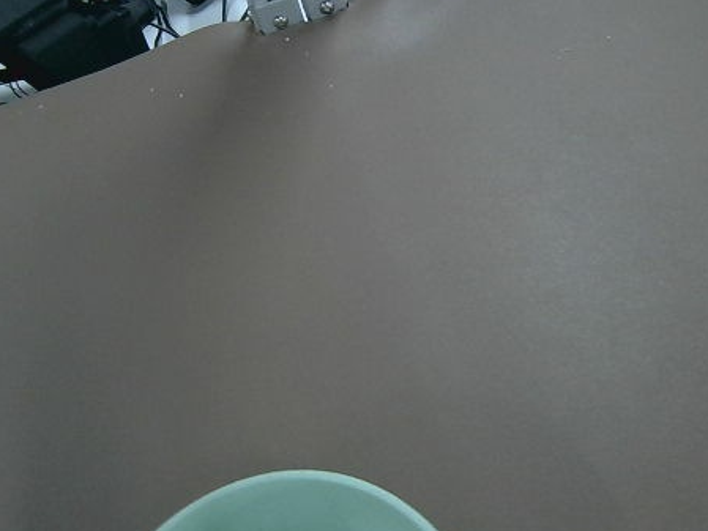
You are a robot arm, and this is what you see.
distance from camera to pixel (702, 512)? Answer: 10.6 in.
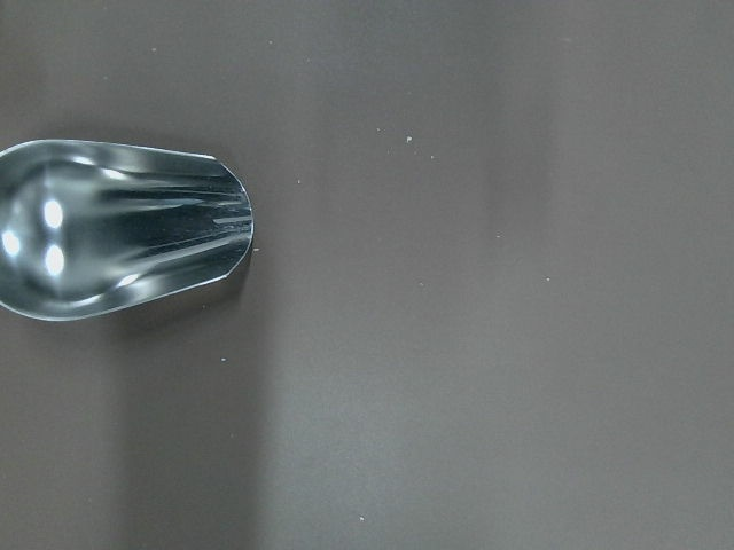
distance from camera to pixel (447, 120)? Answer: 12.6 in.
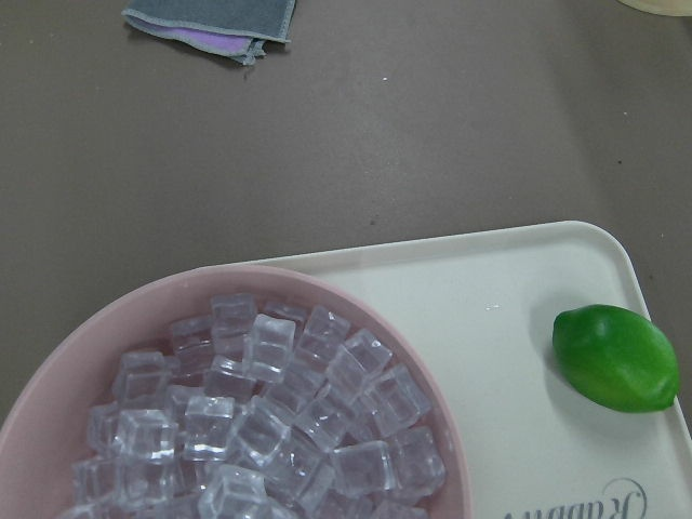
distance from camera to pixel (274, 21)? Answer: 16.0 in.
